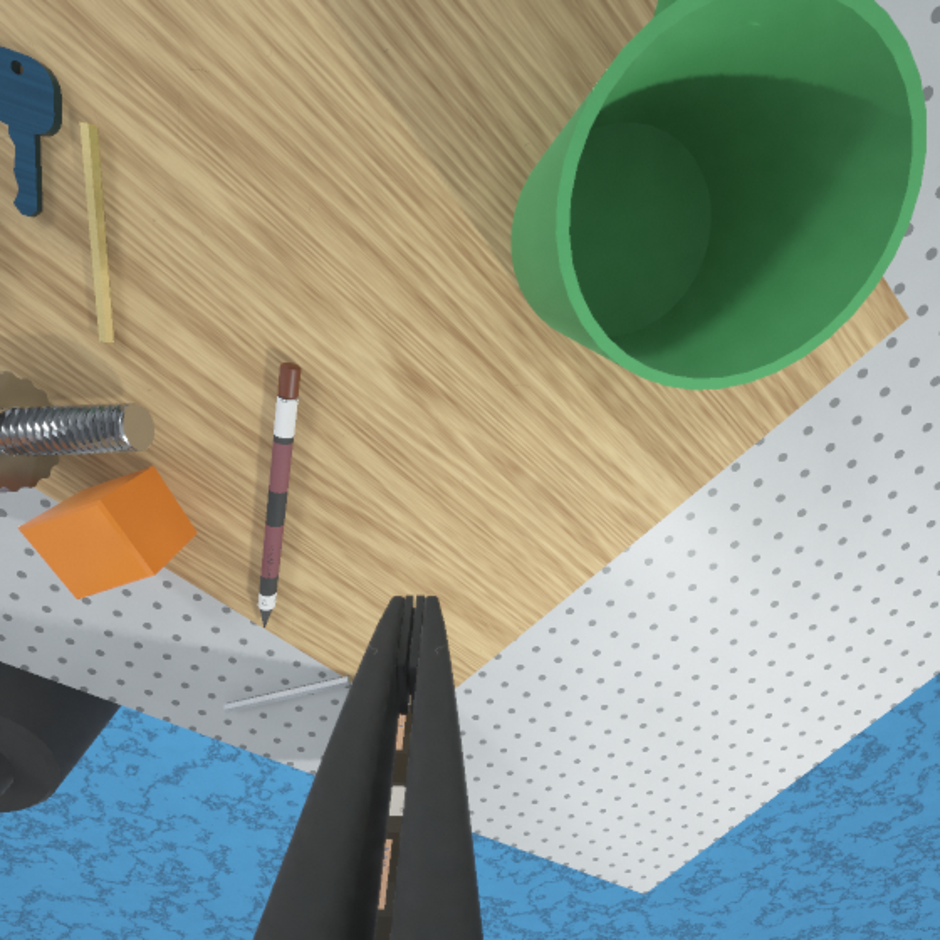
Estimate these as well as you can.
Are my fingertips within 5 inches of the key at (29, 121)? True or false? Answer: false
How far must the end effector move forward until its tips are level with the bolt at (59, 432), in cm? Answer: 7.3 centimeters
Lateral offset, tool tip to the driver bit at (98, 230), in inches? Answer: 4.8 inches to the left
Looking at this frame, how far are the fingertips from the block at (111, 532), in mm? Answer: 145 millimeters
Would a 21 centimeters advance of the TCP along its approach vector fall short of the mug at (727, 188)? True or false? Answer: false
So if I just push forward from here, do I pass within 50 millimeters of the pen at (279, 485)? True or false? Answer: false
